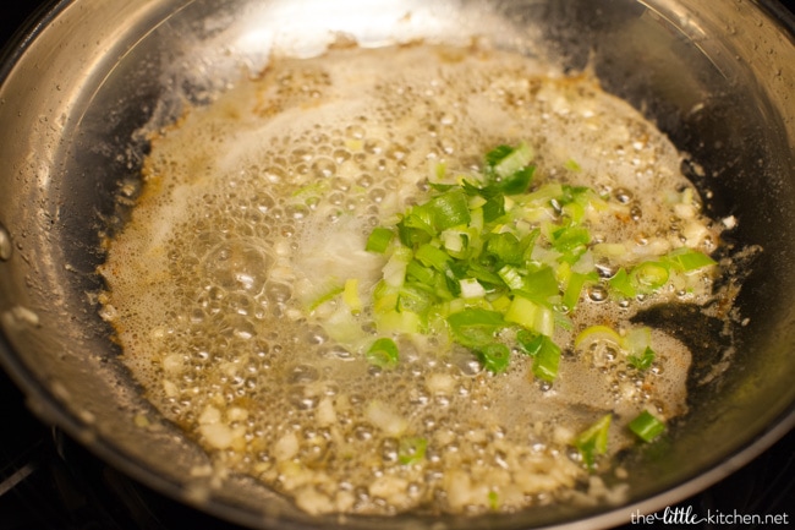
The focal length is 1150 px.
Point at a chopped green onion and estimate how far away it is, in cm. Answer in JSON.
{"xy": [689, 260], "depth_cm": 35.3}
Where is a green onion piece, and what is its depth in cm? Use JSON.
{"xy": [475, 327], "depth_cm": 33.1}
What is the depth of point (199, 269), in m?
0.351
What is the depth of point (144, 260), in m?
0.352
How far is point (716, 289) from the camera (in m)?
0.353
